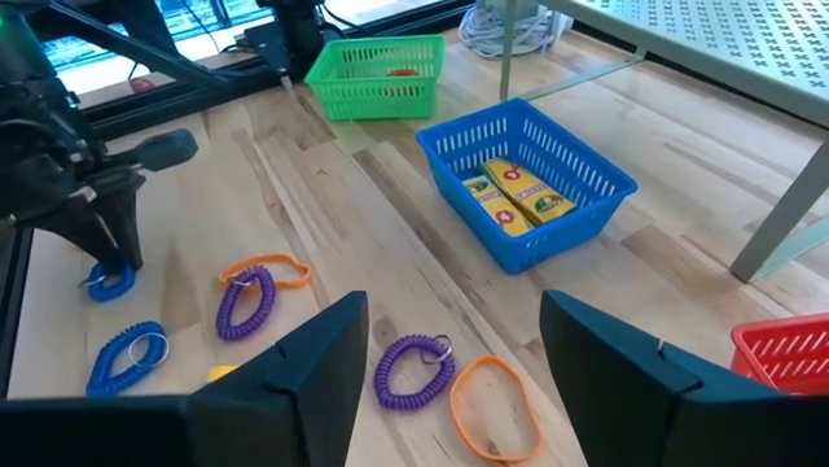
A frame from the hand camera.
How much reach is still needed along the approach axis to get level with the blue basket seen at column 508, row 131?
Approx. 31.9 centimeters.
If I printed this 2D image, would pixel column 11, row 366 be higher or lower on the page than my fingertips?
Lower.
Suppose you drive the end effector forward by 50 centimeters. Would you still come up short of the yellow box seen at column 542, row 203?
No.
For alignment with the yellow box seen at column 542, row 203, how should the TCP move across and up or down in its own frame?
8.8 centimeters to the right, 4.5 centimeters down.
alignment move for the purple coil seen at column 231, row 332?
15.0 centimeters to the left, 11.9 centimeters down.
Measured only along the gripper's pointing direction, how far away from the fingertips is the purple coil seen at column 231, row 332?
Approx. 16.2 centimeters.
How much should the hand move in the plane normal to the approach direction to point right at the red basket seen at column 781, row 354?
18.8 centimeters to the right, 8.9 centimeters down.
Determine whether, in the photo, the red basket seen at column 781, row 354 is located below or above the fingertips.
Below.
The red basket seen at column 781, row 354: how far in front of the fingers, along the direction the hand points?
Approx. 9.6 centimeters.
